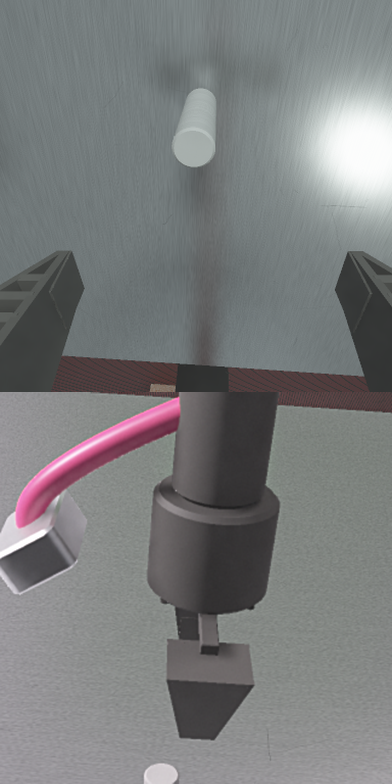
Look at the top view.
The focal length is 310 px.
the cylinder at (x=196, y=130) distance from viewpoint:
5.5 in.
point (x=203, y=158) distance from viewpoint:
5.7 in.
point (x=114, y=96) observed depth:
8.2 in.
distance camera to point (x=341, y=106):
8.0 in.
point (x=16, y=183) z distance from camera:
9.9 in.
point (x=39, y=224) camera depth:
10.7 in.
